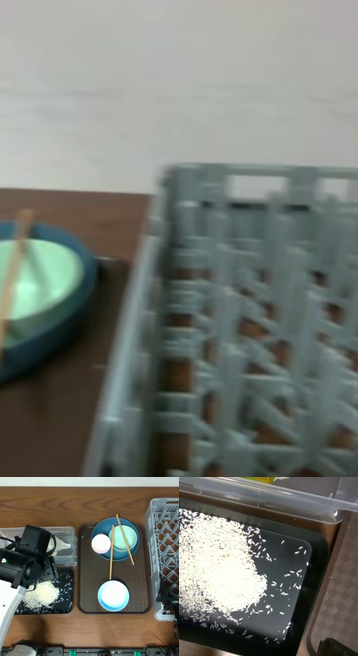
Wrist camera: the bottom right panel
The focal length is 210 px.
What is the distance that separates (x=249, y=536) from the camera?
0.308 metres

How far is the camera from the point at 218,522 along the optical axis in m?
0.301

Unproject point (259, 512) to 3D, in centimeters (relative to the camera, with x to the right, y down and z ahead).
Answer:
(-1.4, -7.7, 30.6)

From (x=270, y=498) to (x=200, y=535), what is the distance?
0.364 ft

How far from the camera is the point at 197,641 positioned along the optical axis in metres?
0.292

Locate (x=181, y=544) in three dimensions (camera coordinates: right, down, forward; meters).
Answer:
(-0.128, -0.033, 0.298)

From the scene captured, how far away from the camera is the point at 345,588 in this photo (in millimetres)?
330

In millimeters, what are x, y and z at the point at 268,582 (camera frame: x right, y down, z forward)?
(-2, 24, 316)

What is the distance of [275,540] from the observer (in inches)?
12.29

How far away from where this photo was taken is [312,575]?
1.038ft

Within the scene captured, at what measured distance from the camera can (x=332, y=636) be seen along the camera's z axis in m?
0.334

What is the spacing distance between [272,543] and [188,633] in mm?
185

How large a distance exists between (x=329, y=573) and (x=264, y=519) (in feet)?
0.406

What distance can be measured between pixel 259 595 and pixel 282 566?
5.6 cm

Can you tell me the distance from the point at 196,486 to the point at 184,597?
0.542 ft

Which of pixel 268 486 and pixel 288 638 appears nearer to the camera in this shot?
pixel 268 486

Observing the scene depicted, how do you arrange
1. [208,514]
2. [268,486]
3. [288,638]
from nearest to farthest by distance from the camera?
[268,486] → [208,514] → [288,638]

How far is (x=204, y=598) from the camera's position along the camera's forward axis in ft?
1.014

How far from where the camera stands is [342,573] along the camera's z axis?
327 mm

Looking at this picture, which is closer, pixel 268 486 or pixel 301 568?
pixel 268 486

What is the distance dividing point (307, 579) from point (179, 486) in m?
0.229

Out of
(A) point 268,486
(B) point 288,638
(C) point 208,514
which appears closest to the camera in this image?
(A) point 268,486
